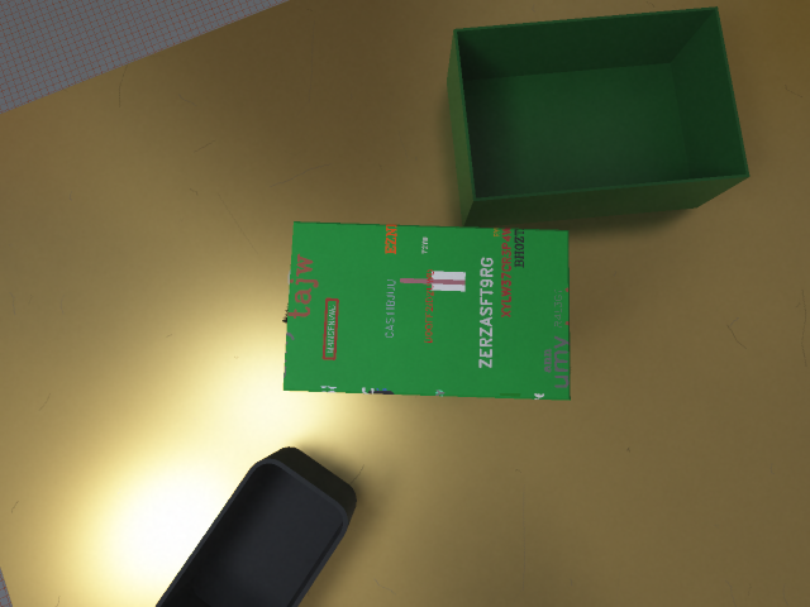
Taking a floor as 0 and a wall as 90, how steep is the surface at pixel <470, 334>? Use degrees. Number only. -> 0
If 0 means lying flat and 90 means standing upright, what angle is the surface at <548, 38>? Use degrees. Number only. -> 90
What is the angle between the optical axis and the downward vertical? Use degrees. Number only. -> 8
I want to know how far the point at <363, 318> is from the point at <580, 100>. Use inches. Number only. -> 12.4
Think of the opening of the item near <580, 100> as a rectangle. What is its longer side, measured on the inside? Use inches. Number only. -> 7.0
